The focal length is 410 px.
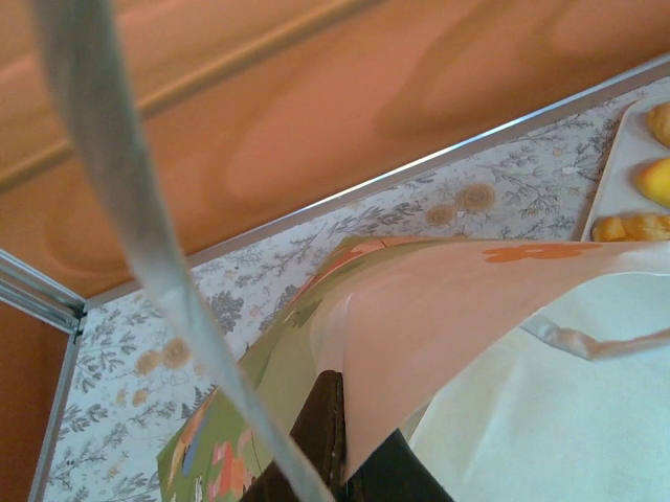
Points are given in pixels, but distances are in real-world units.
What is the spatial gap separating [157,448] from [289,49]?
1.309 ft

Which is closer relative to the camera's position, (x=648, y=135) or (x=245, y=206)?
(x=648, y=135)

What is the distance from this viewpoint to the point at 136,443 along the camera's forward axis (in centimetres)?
39.7

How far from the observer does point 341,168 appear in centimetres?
50.0

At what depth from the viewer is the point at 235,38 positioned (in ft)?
1.201

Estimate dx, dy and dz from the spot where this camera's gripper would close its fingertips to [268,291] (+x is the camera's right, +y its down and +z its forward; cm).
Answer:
(-7.5, 1.2, 35.3)

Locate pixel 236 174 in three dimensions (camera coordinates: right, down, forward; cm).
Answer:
(-11.7, -8.9, 47.8)

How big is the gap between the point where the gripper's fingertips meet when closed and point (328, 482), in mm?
42

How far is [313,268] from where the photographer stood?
0.446 m

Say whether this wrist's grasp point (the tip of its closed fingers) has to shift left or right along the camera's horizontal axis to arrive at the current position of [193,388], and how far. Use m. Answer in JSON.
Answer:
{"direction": "left", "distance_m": 0.146}

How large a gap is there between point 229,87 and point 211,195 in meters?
0.139

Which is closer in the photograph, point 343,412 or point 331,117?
point 343,412

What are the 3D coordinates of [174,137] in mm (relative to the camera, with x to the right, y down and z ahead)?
(-170, -119, 429)

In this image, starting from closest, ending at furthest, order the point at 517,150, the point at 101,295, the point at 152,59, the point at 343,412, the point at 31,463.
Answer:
the point at 343,412, the point at 152,59, the point at 517,150, the point at 31,463, the point at 101,295

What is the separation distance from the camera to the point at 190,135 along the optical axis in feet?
1.415

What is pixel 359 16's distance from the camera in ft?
1.229

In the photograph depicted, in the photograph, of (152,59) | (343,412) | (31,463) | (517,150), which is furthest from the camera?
(31,463)

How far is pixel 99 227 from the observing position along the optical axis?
0.499 meters

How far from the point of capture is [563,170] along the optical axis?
40.2 cm

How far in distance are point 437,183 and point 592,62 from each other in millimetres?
220

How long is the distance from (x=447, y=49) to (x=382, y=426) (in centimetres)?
43.2

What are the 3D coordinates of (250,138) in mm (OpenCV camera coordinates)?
(-93, -122, 447)

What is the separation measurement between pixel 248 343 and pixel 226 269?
0.363ft

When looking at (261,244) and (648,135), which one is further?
(261,244)

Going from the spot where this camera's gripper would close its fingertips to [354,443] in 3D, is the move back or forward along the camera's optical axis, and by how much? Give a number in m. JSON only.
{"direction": "back", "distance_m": 0.033}

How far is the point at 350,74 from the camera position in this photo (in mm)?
415

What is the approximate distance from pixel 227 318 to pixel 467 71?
0.372 m
